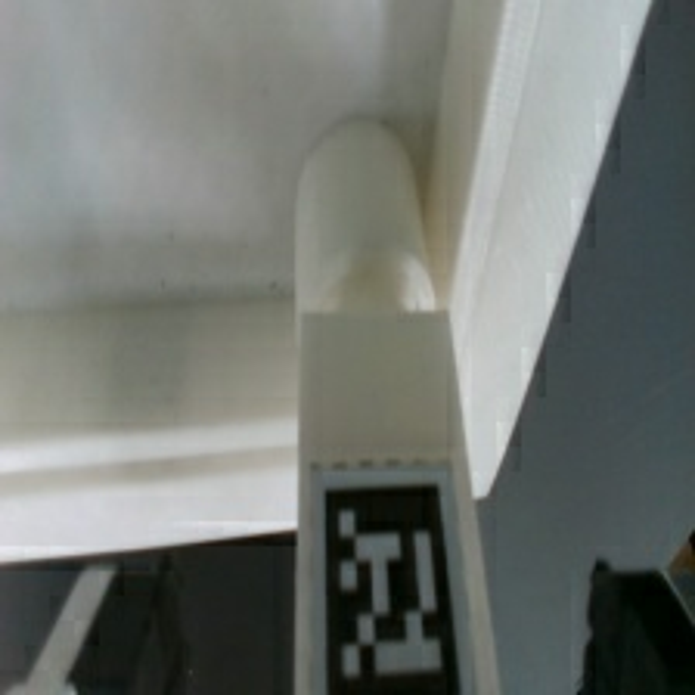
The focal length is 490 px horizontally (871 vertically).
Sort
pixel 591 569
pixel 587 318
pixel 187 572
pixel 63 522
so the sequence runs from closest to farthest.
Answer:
pixel 63 522
pixel 587 318
pixel 187 572
pixel 591 569

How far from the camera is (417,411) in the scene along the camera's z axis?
0.10m

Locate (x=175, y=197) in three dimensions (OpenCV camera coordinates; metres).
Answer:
(-0.047, -0.022, 0.130)

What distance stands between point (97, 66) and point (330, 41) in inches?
2.09

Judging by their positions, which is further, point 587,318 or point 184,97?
point 587,318

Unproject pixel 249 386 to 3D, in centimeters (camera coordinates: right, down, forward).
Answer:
(-2.9, 0.7, 13.7)

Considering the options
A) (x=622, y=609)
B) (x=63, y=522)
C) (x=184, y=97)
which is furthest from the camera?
(x=63, y=522)

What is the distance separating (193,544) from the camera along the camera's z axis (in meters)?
0.21

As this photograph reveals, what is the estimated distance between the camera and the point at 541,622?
0.966 feet

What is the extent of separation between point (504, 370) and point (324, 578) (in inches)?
2.70

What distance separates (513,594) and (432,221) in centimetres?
18.3

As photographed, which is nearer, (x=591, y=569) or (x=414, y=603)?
(x=414, y=603)

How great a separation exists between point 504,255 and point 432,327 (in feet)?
0.07

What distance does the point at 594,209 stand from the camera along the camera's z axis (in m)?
0.15

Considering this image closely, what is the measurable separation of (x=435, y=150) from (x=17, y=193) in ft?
0.35

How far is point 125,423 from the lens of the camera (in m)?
0.13

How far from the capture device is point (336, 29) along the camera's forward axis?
0.375 ft

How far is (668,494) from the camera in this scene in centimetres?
24.0

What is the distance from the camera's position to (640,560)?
0.889ft

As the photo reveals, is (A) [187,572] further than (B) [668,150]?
Yes

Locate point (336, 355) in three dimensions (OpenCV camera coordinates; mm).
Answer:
(-3, 1, 100)

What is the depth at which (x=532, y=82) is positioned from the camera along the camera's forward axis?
0.09m

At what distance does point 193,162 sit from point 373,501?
0.235ft
